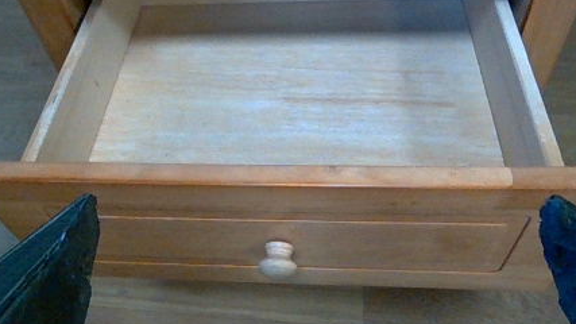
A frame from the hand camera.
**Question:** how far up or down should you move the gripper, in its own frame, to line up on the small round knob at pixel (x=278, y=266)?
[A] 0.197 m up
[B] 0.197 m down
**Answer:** [B]

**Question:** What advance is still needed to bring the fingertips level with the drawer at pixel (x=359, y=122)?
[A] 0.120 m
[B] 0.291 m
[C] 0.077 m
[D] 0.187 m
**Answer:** [B]

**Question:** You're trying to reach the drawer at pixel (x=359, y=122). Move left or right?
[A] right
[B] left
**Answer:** [A]

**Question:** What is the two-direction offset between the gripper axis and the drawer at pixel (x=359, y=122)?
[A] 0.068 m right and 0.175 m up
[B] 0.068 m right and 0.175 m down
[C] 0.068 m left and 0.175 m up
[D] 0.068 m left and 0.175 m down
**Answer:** [B]

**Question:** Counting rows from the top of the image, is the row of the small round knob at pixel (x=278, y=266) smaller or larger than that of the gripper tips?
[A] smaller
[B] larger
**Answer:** [B]

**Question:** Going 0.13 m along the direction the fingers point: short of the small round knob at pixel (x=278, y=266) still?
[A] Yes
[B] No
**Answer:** [A]

